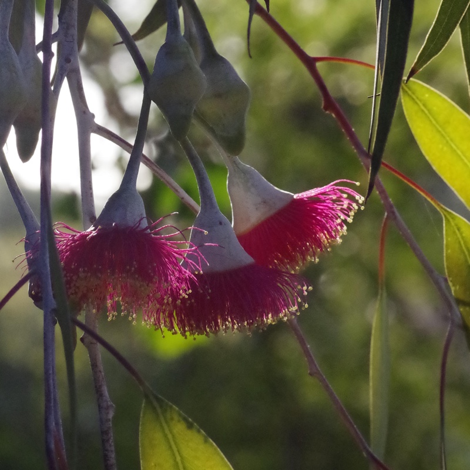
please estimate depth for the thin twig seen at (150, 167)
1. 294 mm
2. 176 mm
1
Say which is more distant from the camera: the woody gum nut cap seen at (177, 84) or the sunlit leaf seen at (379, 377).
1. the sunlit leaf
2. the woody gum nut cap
1
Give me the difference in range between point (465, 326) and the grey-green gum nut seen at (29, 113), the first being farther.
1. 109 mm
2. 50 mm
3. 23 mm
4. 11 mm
2
